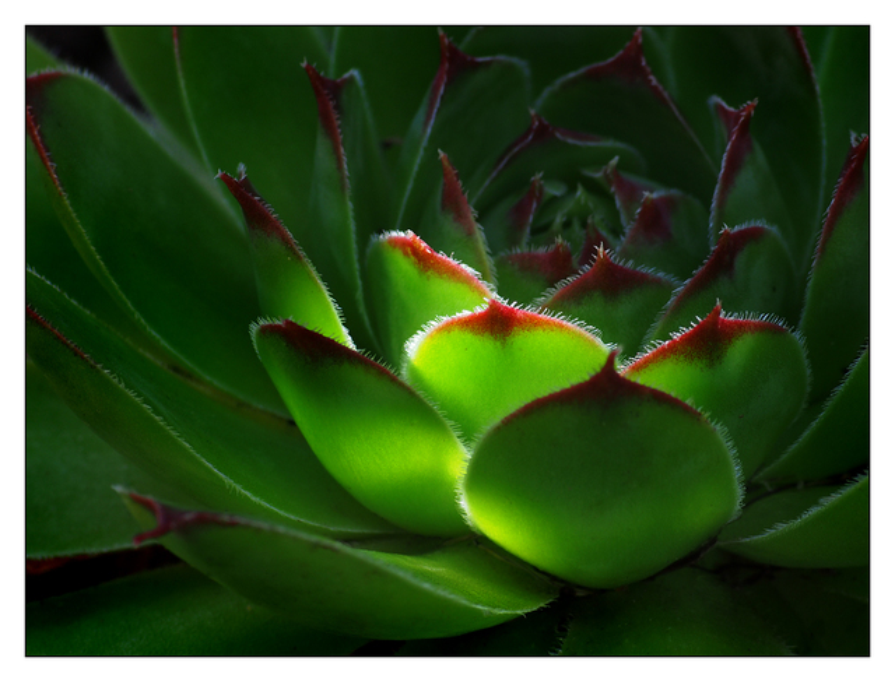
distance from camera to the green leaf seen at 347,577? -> 0.058 metres
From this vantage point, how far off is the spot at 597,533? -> 0.065 metres
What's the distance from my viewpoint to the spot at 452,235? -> 0.077 metres
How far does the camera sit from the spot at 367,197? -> 0.086 metres
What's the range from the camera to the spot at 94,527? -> 0.083 metres
